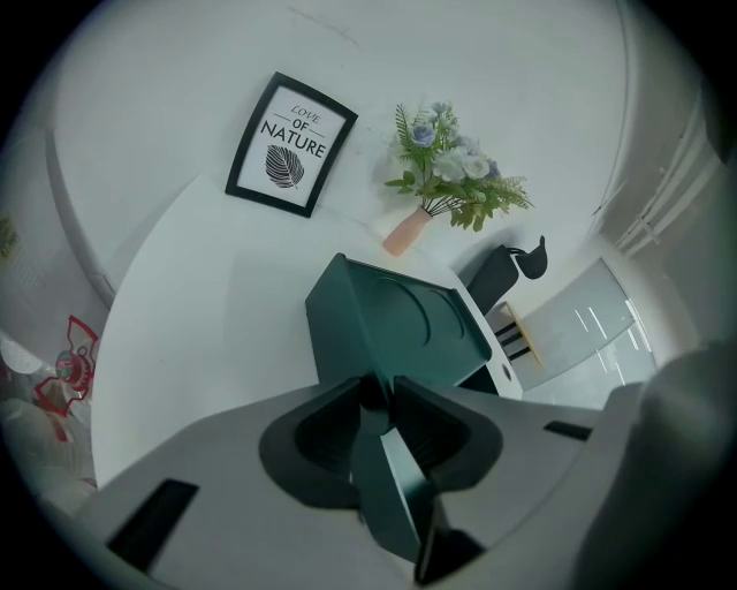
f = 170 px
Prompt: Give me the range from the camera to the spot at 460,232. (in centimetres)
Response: 57.2 cm

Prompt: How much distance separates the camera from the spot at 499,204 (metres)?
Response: 0.261 m

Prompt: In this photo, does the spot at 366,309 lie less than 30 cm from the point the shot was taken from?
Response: yes

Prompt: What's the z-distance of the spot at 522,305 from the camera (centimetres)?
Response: 223.1 cm

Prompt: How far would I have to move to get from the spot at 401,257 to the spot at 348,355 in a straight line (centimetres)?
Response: 37.0 cm

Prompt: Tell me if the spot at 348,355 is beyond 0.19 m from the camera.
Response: no

